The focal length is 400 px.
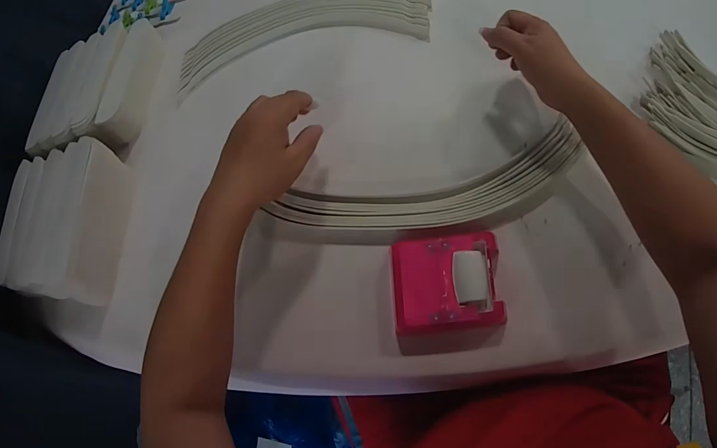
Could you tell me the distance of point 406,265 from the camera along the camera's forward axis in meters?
0.40

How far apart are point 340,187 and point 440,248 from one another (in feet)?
0.47

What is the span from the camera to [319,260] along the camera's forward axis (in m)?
0.45

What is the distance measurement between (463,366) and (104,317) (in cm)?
49.9

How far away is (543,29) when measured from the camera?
1.151 feet

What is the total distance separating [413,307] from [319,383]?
146mm

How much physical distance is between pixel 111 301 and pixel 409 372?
430mm

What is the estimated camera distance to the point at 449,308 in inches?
14.77

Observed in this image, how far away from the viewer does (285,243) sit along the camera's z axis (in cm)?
46.1

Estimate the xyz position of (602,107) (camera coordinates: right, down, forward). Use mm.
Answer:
(237, -107, 323)

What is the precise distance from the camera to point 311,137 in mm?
406

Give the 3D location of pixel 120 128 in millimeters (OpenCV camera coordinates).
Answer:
(-390, -138, 547)

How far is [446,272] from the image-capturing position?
385 mm

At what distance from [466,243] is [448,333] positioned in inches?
3.81

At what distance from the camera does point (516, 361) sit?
383mm

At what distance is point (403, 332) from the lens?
1.293 feet

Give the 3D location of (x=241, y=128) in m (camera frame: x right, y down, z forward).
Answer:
(-0.119, -0.093, 0.380)

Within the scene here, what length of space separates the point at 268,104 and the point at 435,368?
328mm
